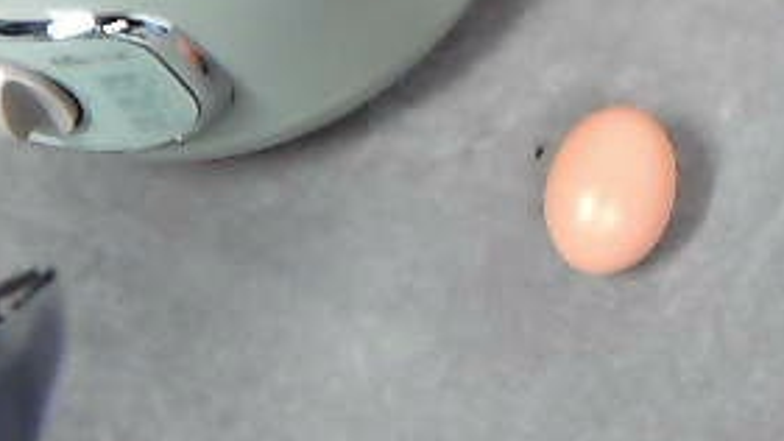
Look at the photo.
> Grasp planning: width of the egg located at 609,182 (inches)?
1.7in.
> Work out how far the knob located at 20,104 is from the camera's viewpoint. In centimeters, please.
40.8cm.
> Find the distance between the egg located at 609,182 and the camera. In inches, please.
15.9in.
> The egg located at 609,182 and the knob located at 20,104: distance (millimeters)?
192mm.
